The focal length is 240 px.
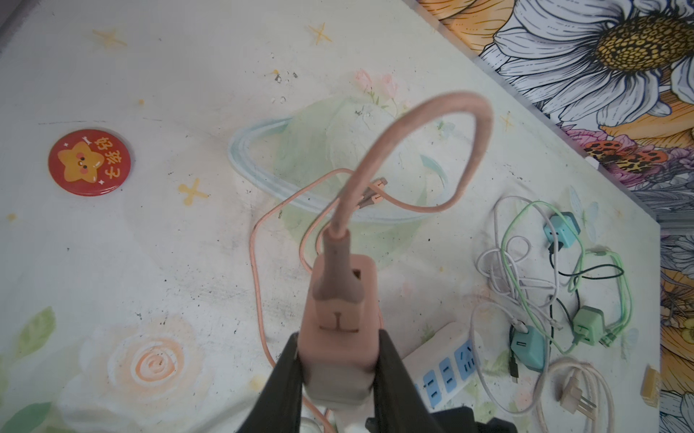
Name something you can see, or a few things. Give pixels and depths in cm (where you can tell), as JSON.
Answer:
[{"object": "table", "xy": [188, 94], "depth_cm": 22.4}, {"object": "pink cable", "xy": [450, 98]}, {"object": "pink plug", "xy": [338, 300]}, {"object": "white power strip", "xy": [445, 369], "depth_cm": 27.0}]

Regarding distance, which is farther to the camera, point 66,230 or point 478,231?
point 478,231

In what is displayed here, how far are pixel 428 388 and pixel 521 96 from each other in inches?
19.43

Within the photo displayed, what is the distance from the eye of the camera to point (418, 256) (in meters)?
0.31

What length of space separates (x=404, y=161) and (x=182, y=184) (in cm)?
24.6

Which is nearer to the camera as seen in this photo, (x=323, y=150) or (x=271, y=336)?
(x=271, y=336)

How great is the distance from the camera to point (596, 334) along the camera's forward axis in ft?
1.29

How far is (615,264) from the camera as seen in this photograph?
18.98 inches

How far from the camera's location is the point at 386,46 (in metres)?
0.32

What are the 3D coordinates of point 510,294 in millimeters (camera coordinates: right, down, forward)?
(257, 121, 364)

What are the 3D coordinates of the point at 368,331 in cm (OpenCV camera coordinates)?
(0.9, 3.6, 7.6)

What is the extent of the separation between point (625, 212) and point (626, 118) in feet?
0.72

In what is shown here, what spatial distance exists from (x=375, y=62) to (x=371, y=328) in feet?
1.04

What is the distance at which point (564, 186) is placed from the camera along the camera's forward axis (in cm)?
45.2

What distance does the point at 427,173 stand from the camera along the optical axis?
326mm

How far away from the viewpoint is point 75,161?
18.6 centimetres

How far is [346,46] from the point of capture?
297mm

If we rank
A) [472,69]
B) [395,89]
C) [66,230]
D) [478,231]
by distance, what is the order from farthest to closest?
1. [472,69]
2. [478,231]
3. [395,89]
4. [66,230]
